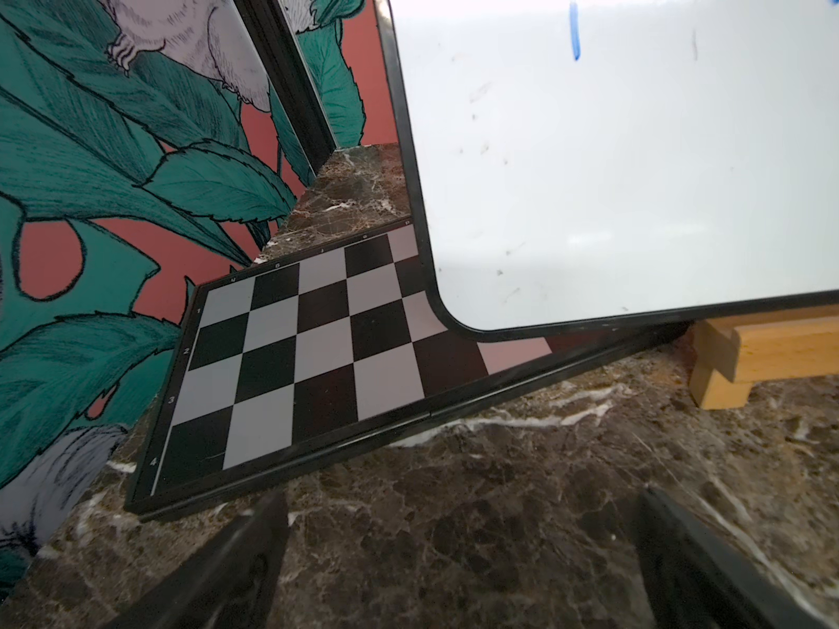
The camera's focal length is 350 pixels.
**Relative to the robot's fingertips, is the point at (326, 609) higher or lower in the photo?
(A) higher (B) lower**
B

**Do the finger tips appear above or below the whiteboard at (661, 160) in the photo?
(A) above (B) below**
B

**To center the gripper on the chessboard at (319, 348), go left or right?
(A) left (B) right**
A

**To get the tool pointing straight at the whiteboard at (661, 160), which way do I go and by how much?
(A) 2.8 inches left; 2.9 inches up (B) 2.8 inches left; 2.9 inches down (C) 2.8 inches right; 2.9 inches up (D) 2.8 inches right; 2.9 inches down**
C

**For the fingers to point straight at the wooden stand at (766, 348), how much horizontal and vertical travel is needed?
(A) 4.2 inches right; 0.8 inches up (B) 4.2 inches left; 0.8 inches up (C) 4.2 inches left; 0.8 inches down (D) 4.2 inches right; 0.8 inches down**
A

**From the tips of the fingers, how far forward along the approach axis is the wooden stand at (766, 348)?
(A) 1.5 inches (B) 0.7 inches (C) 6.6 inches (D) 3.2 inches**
A

